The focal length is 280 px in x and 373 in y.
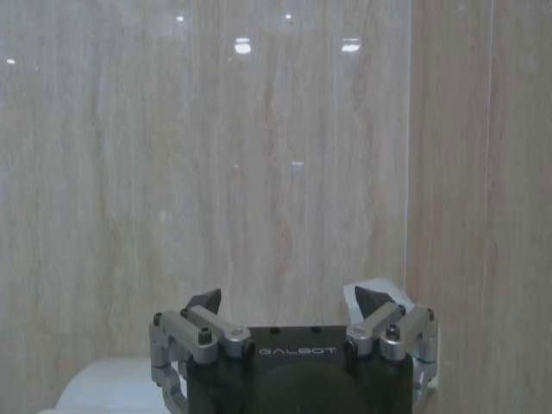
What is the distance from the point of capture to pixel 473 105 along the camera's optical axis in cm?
37.2

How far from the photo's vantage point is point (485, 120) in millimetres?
351

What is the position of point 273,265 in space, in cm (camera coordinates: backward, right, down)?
(-60.7, -1.0, 8.6)

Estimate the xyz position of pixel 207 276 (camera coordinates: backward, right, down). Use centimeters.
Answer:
(-61.7, -15.7, 10.6)

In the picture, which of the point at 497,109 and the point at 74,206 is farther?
the point at 74,206

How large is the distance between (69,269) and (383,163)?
71.9 cm

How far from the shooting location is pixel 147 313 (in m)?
0.623

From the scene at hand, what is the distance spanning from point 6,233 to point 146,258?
332 millimetres

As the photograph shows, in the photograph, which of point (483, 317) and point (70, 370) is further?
point (70, 370)

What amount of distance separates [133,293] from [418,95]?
0.678 m

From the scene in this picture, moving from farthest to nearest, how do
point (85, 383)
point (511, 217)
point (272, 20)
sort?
1. point (272, 20)
2. point (85, 383)
3. point (511, 217)

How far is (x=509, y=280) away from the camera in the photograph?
30.7 centimetres

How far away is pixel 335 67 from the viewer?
0.579 metres

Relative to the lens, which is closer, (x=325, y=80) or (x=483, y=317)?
(x=483, y=317)

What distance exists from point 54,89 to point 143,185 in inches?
10.05

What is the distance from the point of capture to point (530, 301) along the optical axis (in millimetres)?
281

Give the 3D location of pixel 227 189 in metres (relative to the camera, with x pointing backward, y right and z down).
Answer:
(-0.605, -0.111, -0.037)

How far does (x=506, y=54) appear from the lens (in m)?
0.317

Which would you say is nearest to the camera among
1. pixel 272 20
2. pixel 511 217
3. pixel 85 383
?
pixel 511 217

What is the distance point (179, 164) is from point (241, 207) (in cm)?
15.3

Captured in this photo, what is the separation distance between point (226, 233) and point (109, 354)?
0.340 m

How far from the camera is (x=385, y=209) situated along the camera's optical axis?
0.584 meters

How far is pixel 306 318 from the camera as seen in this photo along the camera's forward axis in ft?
1.984
